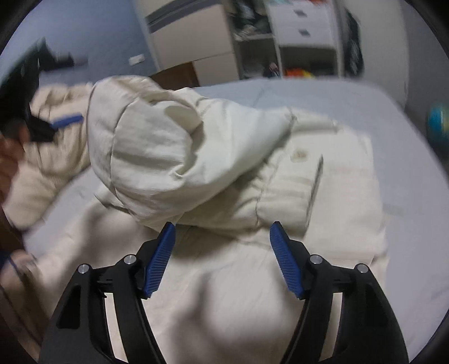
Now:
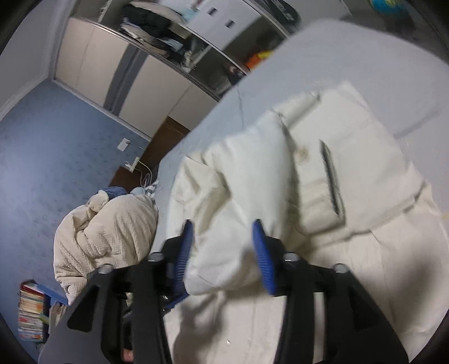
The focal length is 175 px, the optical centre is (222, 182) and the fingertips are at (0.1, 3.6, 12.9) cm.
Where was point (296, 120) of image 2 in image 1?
[304, 131]
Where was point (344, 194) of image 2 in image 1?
[314, 211]
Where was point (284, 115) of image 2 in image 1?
[298, 120]
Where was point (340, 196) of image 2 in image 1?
[312, 209]
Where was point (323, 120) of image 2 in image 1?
[330, 145]
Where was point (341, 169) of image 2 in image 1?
[324, 191]
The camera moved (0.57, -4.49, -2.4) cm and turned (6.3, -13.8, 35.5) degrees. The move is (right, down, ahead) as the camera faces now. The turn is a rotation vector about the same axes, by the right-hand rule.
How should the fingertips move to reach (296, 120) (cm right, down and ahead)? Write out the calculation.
Match in image 1: (304, 131)
Lens distortion: too large to triangulate
Depth by eye ≈ 28.2 cm
Right of the camera ≈ 13.3 cm
Down from the camera ≈ -11.3 cm
From the fingertips = (right, down, depth) - fingertips = (13.3, -11.3, 28.2) - (0.1, 3.6, 12.9) = (13.2, -14.9, 15.3) cm
Between the fingers? no
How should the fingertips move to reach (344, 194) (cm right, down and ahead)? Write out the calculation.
Match in image 1: (314, 211)
Lens distortion: too large to triangulate
Depth by eye ≈ 17.9 cm
Right of the camera ≈ 15.1 cm
Down from the camera ≈ 1.5 cm
From the fingertips = (right, down, depth) - fingertips = (15.1, 1.5, 17.9) - (0.1, 3.6, 12.9) = (15.0, -2.1, 5.0) cm
Between the fingers? no
